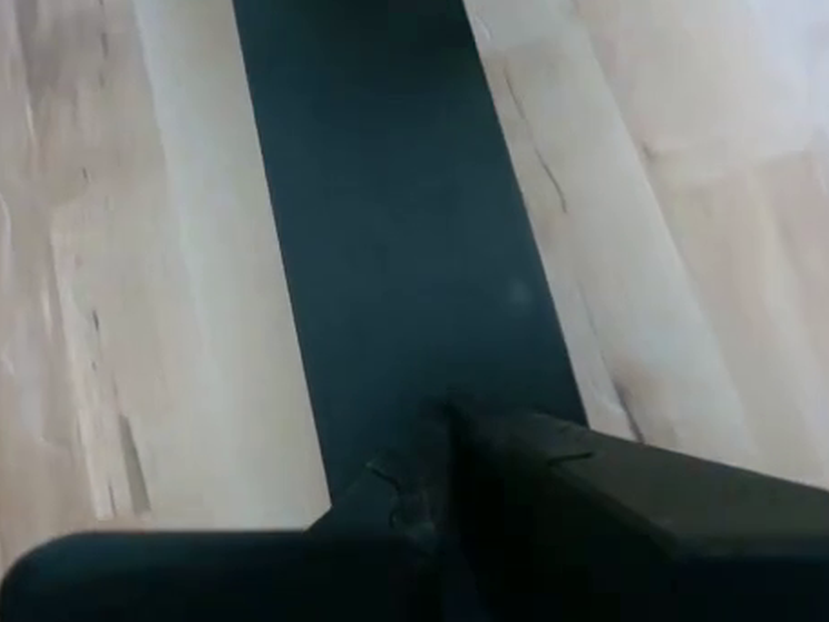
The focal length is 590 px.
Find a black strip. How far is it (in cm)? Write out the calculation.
Position in the image: (427, 320)
Edge pixels: (280, 240), (512, 175)
Apparent size = √((512 - 280)² + (240 - 175)²) = 241 px
Real size ≈ 5.2 cm
Distance from the camera = focal length · real size / apparent size = 590 · 5.2 / 241 = 12.7 cm
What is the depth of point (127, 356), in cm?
13.6
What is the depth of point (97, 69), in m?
0.145
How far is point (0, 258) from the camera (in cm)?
14.3
